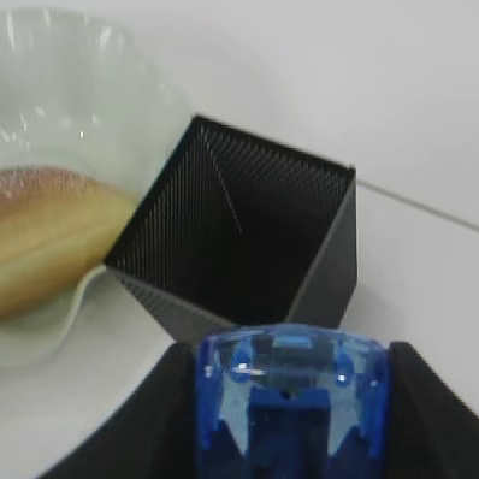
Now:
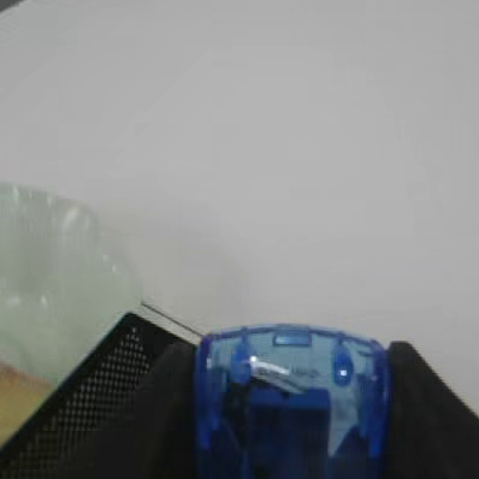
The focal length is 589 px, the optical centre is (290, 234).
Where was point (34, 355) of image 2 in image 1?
[99, 169]
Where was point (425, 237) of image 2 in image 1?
[443, 22]
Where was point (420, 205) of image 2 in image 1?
out of view
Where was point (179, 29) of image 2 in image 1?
out of view
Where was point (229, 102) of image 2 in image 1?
out of view
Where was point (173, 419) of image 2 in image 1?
on the gripper
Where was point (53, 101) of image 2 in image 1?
out of view
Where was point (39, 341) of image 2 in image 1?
[100, 156]
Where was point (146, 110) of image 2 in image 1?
out of view
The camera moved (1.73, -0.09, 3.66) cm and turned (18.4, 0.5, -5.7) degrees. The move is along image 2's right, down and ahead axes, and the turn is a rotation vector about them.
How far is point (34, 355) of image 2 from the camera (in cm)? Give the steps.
In image 1: (99, 169)
Lens distortion: small
Corrected for the turn = (99, 169) rotated by (-18.4, -0.5, 5.7) degrees = (89, 341)
Parallax in x = 89 − 34 = 55 px
Pixels from centre = 89 − 290 = -201 px
Depth = (focal length × move right − pixels from centre × move ahead) / parallax = (589 × 1.73 − (-201) × 3.66) / 55 = (1018.97 − (-735.66)) / 55 = 1754.63 / 55 = 31.9 cm
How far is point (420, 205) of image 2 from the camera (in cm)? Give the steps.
In image 1: out of view, so can't triangulate
Depth ≈ 39.5 cm
